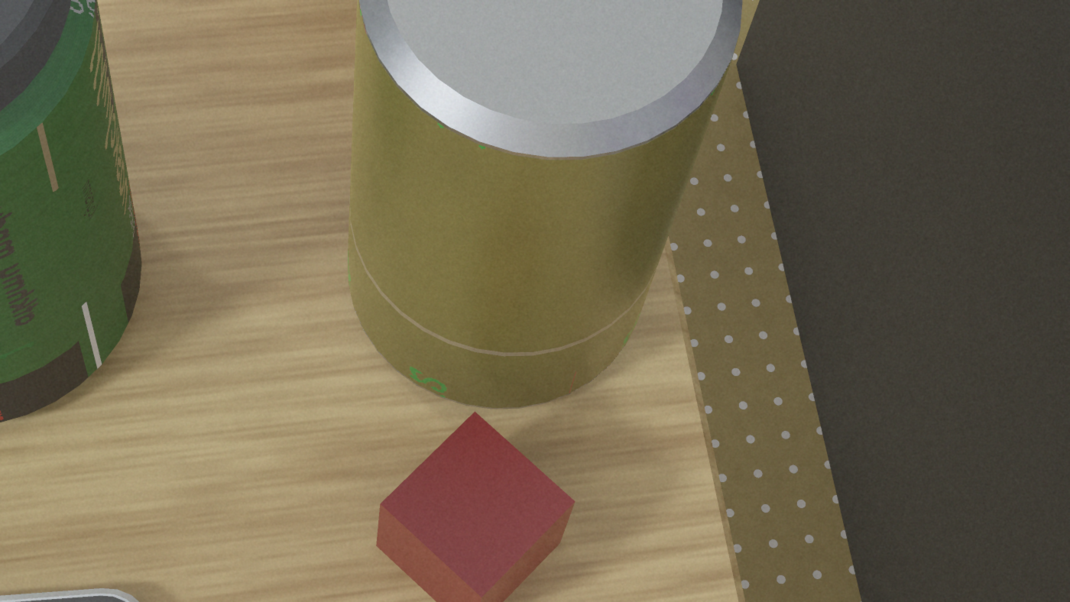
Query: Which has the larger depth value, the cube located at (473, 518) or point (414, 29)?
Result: The cube located at (473, 518).
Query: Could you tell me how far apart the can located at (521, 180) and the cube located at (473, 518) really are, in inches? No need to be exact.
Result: 3 inches.
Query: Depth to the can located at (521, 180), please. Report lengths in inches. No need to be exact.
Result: 13 inches.
